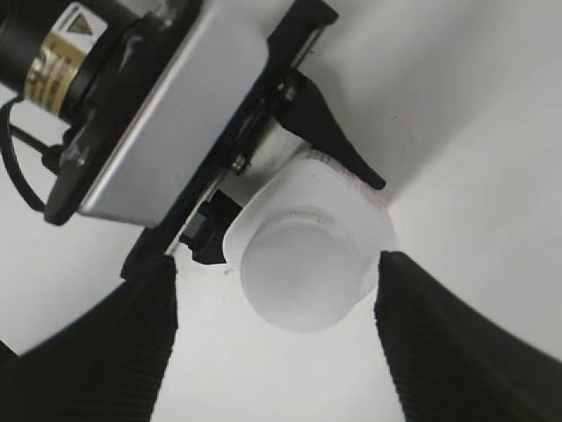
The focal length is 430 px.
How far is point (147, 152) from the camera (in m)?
0.114
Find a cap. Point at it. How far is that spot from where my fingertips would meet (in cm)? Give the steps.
Where the fingertips would meet: pixel (279, 285), depth ≈ 12.1 cm
Cap: pixel (303, 277), depth ≈ 13.4 cm
Forward = object depth − fingertip depth = 13.4 − 12.1 = 1.3 cm
Right of the fingertips ≈ 0.7 cm
Down from the fingertips ≈ 0.0 cm
Total distance = √(forward² + right² + down²) = √(1.3² + 0.7² + 0.0²) = 1.5 cm
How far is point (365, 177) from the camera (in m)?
0.212
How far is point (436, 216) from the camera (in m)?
0.245
